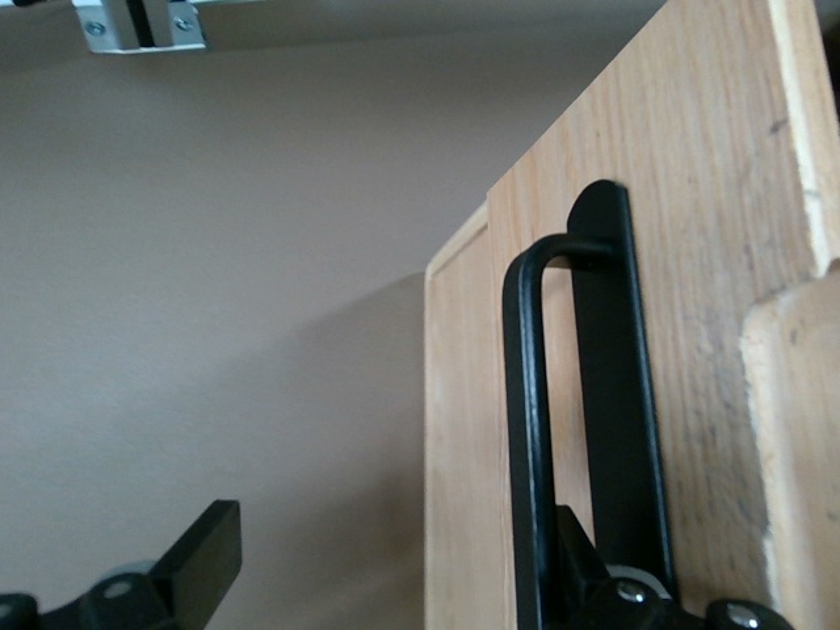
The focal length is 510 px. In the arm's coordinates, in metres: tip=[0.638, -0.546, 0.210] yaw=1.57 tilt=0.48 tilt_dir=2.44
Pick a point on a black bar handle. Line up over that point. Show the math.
Black bar handle: at (530, 433)
Where the gripper would land: (312, 451)
Error right in the image ≈ 0.024 m
Error up in the image ≈ 0.016 m
Image right, in the arm's axes = (cos(yaw), sin(yaw)) = (cos(1.57), sin(1.57)) = (0.001, 1.000)
Image up, in the arm's axes = (-sin(yaw), cos(yaw)) = (-1.000, 0.001)
Move = error right * image right + error up * image up = 0.024 * (0.001, 1.000) + 0.016 * (-1.000, 0.001) = (-0.016, 0.024) m
New position = tip + move = (0.638, -0.546) + (-0.016, 0.024) = (0.622, -0.522) m
Length of the move = sqrt((-0.016)^2 + 0.024^2) = 0.029 m
Lined up before moving (within 0.02 m)? 0.029 >= 0.02, so no
